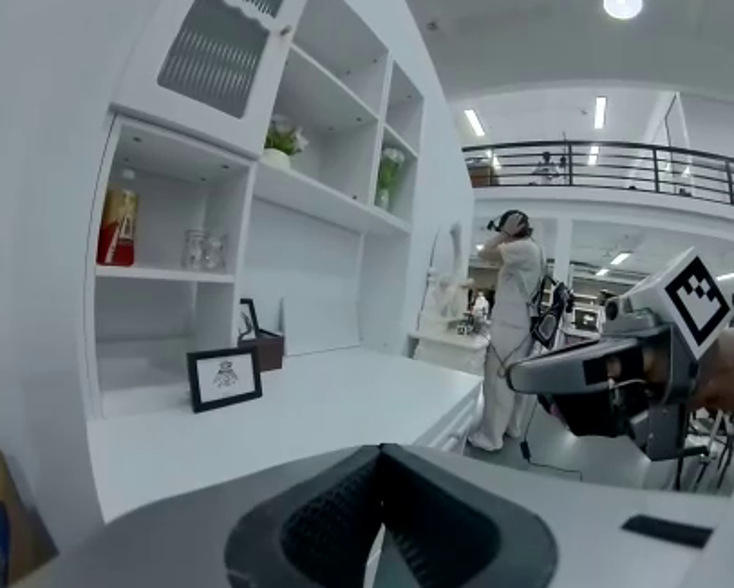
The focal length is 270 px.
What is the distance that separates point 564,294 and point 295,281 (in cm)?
172.2

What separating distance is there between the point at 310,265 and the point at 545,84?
16.769ft

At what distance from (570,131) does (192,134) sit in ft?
17.905

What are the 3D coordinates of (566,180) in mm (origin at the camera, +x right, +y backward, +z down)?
(3162, -3597, -1852)

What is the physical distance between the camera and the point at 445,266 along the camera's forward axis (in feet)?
6.750

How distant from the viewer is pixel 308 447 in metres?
0.398

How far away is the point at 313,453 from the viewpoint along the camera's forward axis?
1.266 feet

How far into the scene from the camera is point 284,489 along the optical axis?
2.73 inches

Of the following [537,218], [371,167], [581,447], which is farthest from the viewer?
[537,218]

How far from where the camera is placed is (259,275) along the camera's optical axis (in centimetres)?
84.4

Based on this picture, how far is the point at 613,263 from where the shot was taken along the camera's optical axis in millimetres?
3559

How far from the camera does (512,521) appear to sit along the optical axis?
48 millimetres

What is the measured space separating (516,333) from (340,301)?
1177mm

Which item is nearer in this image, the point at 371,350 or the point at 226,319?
the point at 226,319

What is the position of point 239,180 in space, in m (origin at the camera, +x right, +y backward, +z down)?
(-0.277, -0.543, -0.249)

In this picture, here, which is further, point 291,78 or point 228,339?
point 291,78

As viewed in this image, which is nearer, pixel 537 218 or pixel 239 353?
pixel 239 353

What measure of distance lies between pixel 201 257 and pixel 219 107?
29.2 centimetres

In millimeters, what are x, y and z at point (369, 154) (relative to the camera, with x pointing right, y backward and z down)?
(8, -851, -462)

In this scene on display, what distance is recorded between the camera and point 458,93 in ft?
13.775

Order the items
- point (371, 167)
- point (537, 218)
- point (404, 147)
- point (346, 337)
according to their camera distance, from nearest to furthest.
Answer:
point (371, 167) → point (404, 147) → point (346, 337) → point (537, 218)

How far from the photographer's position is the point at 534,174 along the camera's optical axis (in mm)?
3748

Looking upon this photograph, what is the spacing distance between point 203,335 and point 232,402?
223 millimetres
